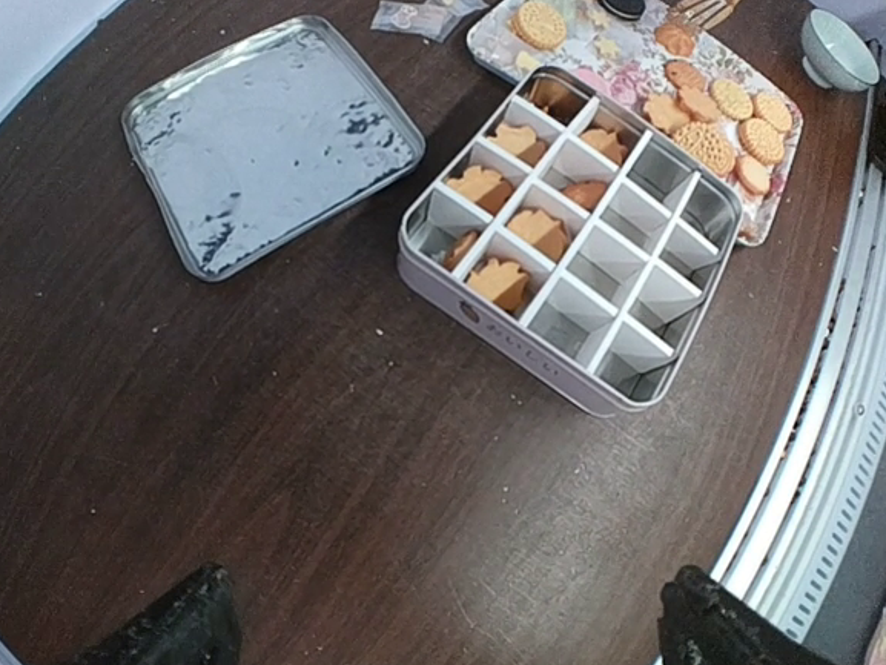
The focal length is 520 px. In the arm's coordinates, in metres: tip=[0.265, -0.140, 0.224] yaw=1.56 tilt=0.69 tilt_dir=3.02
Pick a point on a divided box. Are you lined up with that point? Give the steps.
Divided box: pixel (604, 320)
Spot straight below the gripper: (415, 513)
Offset right in the picture ≈ 0.109 m
Offset up in the picture ≈ 0.114 m
Picture right, in the arm's axes = (cos(yaw), sin(yaw)) = (cos(1.56), sin(1.56)) = (0.011, 1.000)
Picture up, in the arm's axes = (-sin(yaw), cos(yaw)) = (-1.000, 0.011)
Move = offset right × picture right + offset up × picture up = 0.109 × (0.011, 1.000) + 0.114 × (-1.000, 0.011) = (-0.113, 0.110) m
Goal = tip + move = (0.265, -0.140) + (-0.113, 0.110) = (0.152, -0.030) m
Distance to move = √((-0.113)² + 0.110²) = 0.158 m
Lined up (within 0.02 m)? 0.158 ≥ 0.02, so no
